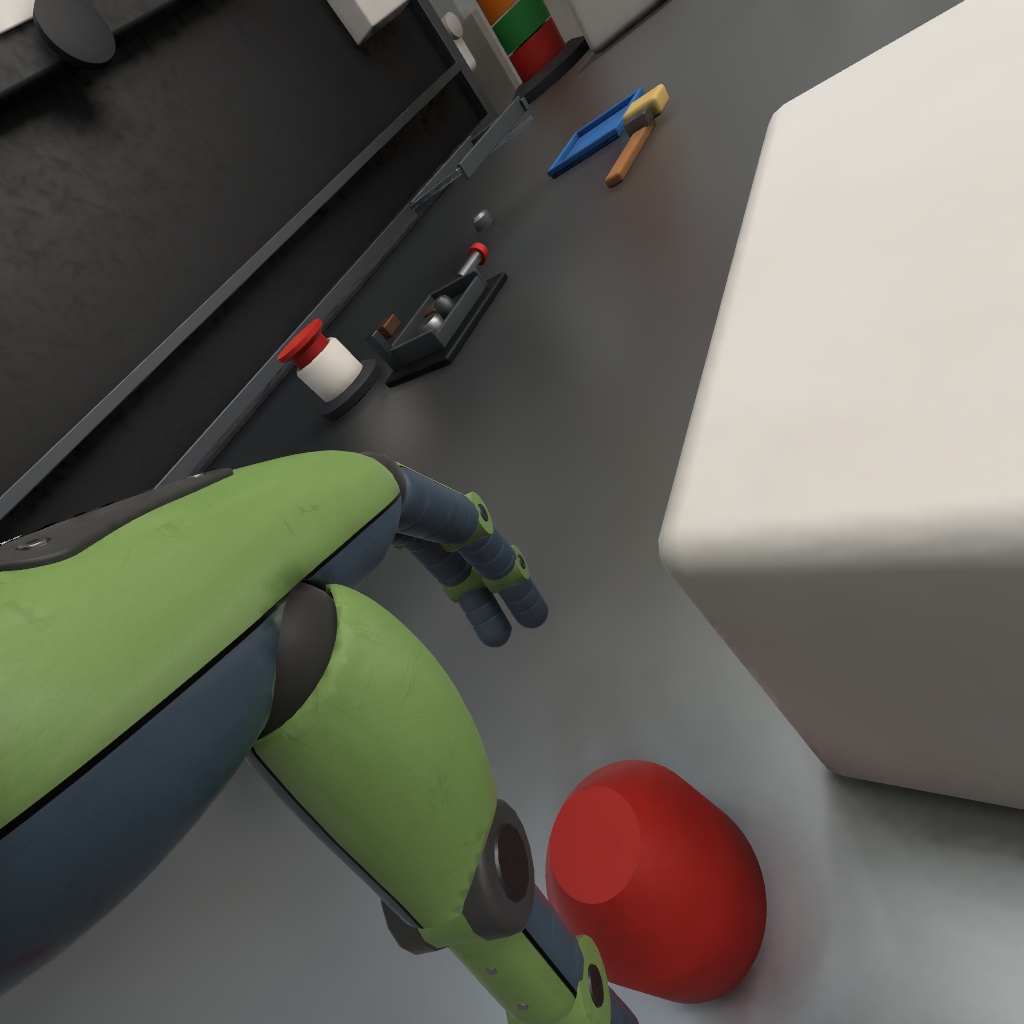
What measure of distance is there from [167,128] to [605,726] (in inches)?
74.24

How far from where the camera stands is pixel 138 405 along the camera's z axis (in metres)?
1.37

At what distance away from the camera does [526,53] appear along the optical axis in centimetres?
186.1

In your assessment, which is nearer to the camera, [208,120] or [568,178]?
[568,178]

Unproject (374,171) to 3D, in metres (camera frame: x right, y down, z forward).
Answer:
(-0.470, -1.163, 1.896)

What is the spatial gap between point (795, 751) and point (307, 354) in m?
0.78

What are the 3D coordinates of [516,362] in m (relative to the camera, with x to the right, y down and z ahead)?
(0.005, -0.151, 0.562)

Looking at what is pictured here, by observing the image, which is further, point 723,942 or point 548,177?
point 548,177

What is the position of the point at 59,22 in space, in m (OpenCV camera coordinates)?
(-0.962, -1.041, 1.180)

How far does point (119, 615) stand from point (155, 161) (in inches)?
73.52

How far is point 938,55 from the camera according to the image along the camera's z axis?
0.549 feet

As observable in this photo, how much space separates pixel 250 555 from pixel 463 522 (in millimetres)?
97

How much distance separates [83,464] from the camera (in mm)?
1286

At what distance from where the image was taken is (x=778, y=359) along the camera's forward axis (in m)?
0.13

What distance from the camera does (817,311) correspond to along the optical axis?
0.421 ft

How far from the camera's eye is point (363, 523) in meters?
0.10

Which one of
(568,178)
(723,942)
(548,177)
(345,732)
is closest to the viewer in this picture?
(345,732)

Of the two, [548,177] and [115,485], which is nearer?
[548,177]

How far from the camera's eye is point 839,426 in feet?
0.34

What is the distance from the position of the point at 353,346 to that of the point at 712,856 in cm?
113.6

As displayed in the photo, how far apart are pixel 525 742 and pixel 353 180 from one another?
2051 mm

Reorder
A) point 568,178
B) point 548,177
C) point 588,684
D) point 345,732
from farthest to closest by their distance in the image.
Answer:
point 548,177 > point 568,178 > point 588,684 > point 345,732

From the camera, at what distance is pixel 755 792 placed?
0.634 feet
